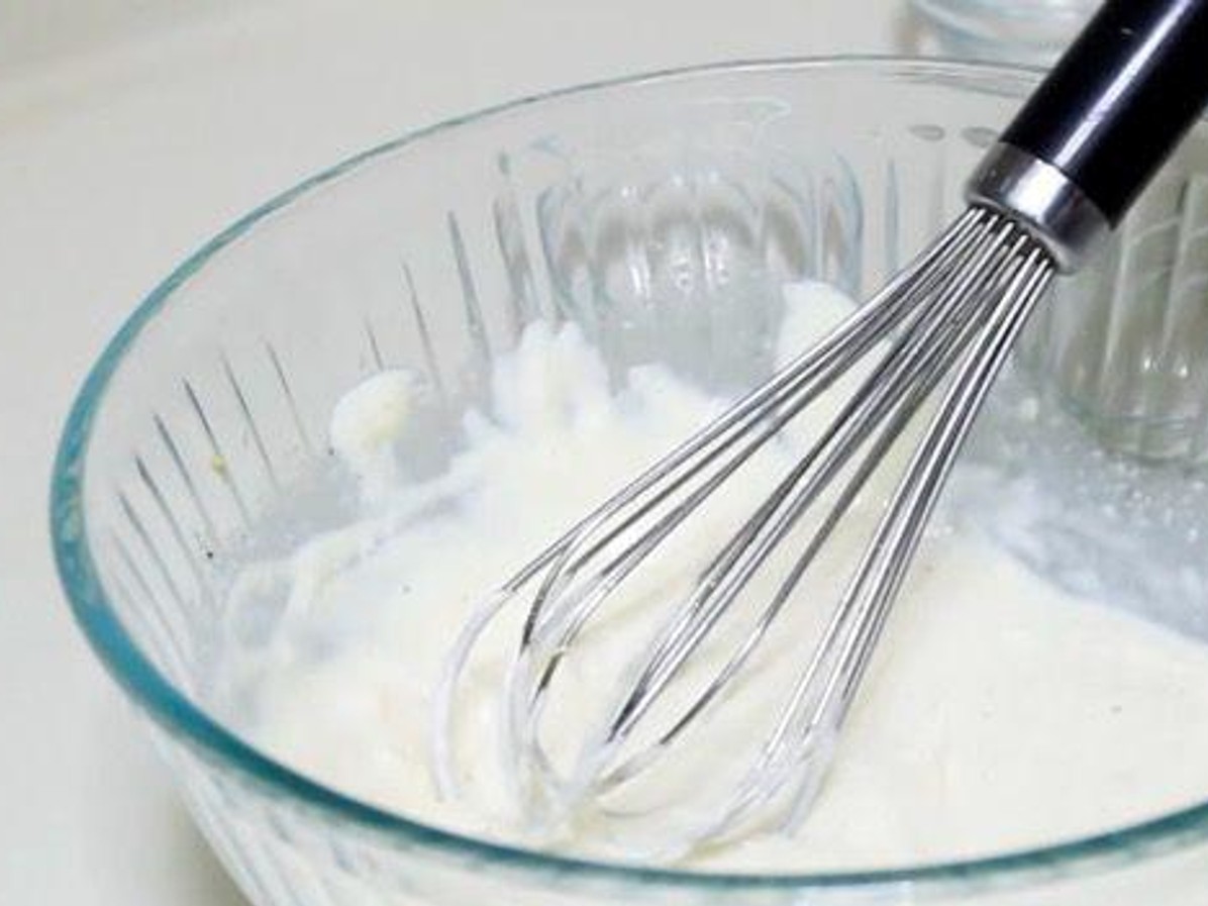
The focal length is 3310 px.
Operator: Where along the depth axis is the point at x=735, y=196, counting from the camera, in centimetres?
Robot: Somewhere near 71.9 centimetres.
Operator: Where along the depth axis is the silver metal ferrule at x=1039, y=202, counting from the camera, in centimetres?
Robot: Somewhere near 58.4 centimetres.
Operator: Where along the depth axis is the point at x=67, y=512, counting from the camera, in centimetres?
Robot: Somewhere near 58.5 centimetres.
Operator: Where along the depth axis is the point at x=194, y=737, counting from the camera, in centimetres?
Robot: Somewhere near 53.5 centimetres.
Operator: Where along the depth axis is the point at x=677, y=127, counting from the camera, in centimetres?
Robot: Somewhere near 70.6 centimetres.
